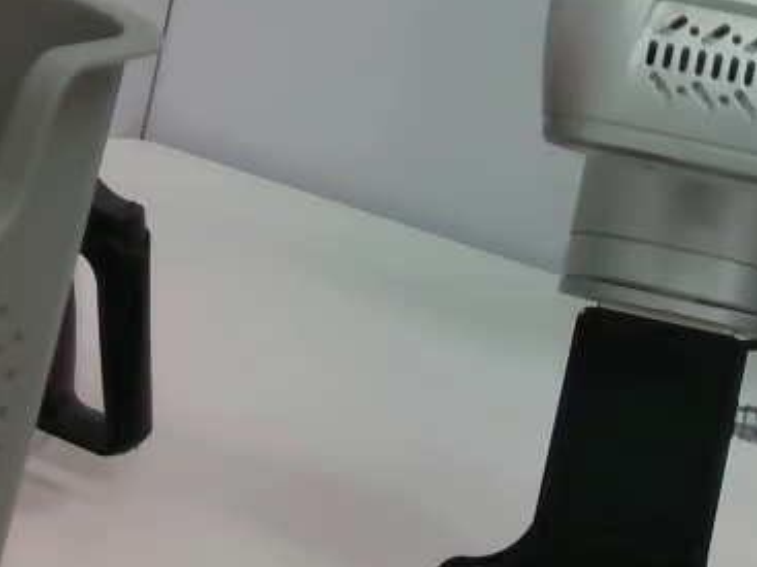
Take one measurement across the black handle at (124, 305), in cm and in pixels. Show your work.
Actual span ≈ 8.6 cm
Endpoints: (88, 450), (146, 220)
Span in pixels = √((146 - 88)² + (450 - 220)²) = 237 px
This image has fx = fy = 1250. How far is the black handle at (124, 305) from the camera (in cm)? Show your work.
Distance = focal length · actual span / span in pixels = 1250 · 8.6 / 237 = 45.4 cm
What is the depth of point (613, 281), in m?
0.302
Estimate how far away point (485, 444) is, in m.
0.589
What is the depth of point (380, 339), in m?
0.672
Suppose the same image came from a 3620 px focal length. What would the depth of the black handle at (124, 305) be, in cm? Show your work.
Distance = focal length · actual span / span in pixels = 3620 · 8.6 / 237 = 131.4 cm
